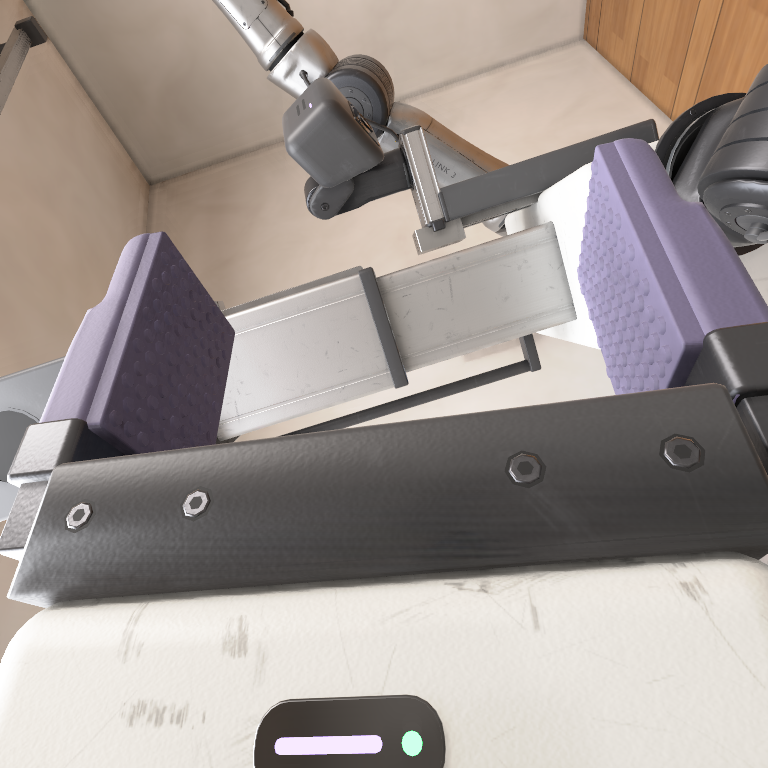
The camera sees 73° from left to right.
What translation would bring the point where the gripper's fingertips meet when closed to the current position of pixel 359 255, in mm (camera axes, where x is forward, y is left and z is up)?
(2272, 113, 563)

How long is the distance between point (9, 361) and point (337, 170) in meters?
1.55

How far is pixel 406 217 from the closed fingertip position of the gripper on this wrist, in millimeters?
2470

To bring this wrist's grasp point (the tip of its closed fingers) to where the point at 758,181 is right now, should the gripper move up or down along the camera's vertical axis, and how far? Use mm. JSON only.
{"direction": "up", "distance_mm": 98}

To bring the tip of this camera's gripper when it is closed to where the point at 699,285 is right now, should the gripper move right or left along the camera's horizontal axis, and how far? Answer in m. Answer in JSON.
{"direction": "right", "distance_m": 0.049}

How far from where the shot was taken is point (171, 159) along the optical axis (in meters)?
3.04

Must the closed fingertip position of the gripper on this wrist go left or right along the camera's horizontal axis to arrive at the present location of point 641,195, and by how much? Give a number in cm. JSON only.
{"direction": "right", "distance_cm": 4.6}

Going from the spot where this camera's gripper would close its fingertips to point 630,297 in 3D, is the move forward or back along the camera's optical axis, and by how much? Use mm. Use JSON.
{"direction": "back", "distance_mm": 34}

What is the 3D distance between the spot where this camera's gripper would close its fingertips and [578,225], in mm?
410

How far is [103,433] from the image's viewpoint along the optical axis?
0.09 metres

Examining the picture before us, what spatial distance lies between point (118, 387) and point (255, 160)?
10.824 feet

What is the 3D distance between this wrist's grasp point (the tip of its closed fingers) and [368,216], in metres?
2.54

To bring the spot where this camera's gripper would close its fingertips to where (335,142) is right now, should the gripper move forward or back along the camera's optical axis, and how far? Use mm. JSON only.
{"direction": "forward", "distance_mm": 375}

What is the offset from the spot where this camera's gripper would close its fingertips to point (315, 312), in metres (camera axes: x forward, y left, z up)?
(0.417, 0.072, 0.043)

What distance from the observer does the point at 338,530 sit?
2.50 inches

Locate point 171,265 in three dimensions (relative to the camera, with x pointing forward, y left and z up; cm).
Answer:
(12.1, 4.9, 2.8)

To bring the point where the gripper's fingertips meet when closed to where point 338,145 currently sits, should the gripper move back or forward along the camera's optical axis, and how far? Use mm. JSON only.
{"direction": "forward", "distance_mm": 378}

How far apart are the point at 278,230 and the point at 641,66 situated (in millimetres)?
1967

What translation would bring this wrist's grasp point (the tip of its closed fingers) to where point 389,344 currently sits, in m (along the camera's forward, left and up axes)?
(0.421, -0.006, 0.010)

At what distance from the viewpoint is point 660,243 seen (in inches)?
3.42
